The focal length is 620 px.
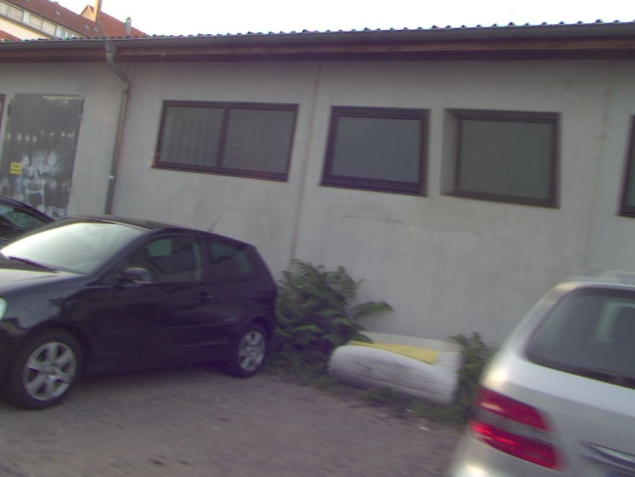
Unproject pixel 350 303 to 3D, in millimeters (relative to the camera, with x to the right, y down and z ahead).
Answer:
(419, 788, 7729)

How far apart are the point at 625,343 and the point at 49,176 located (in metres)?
10.2

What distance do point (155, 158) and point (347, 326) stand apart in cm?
431

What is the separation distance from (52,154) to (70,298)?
6790mm

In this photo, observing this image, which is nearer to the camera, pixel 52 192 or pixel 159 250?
pixel 159 250

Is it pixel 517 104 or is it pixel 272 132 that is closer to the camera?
pixel 517 104

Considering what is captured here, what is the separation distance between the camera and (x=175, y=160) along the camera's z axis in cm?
933

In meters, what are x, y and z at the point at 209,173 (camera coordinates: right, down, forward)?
(-1.57, -0.91, 9.00)

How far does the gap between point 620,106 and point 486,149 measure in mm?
1441

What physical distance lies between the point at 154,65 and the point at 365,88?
3.74 meters

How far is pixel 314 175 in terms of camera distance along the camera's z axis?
8.13 meters

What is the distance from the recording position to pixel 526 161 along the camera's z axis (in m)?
6.83

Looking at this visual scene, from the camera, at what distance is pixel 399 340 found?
7243 mm

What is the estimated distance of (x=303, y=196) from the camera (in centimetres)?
819

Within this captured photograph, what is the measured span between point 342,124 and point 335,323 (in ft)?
8.24

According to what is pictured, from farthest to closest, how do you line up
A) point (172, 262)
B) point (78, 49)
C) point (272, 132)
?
1. point (78, 49)
2. point (272, 132)
3. point (172, 262)

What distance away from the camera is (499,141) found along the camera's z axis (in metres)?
7.00

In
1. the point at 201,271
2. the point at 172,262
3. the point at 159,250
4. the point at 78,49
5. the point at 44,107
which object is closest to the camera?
the point at 159,250

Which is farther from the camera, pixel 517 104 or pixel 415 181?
pixel 415 181

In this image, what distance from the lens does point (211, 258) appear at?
6.12 meters

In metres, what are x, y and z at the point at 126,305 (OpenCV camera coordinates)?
(-1.56, 0.52, 5.07)

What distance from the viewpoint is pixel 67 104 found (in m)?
10.6

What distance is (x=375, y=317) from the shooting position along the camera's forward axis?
24.8 feet
